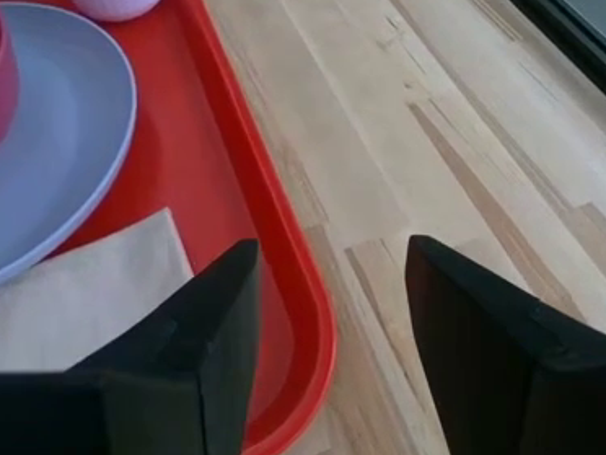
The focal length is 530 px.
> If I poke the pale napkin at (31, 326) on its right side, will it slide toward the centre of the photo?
No
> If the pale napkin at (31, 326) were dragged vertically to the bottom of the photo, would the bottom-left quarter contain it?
Yes
